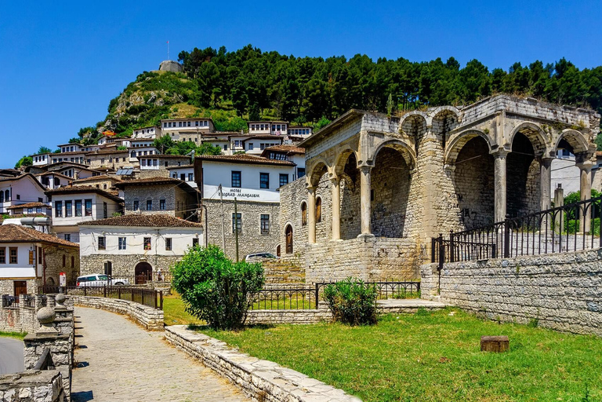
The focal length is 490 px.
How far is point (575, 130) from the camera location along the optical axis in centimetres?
1972

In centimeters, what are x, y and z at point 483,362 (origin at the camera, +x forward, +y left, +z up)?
(804, -296, -262)

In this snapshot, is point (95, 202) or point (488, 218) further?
point (95, 202)

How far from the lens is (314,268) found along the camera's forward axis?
80.1ft

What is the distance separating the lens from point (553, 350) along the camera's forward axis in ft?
28.5

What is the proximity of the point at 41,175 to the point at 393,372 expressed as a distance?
74.7 meters

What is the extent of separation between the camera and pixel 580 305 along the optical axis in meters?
9.93

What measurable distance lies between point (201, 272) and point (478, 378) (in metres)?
7.69

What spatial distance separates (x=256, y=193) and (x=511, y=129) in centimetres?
2723

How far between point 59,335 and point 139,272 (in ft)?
114

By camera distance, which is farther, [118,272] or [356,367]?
[118,272]

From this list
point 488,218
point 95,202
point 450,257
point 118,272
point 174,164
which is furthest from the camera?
point 174,164

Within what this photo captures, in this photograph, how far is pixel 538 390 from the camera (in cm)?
625

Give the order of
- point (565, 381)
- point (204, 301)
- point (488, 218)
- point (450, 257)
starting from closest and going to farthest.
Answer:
point (565, 381) < point (204, 301) < point (450, 257) < point (488, 218)

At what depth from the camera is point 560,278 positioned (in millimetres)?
10523

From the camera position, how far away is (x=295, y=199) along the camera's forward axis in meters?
38.1

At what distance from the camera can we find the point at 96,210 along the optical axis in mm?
49500

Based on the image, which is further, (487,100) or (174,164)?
(174,164)

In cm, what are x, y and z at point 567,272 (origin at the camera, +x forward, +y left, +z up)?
(1030, -554, -148)

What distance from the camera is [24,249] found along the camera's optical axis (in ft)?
131

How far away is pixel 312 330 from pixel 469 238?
899cm

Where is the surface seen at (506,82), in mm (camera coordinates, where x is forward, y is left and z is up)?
(56406, -23482, 13553)

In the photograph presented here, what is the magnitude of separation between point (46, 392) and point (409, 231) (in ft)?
60.9
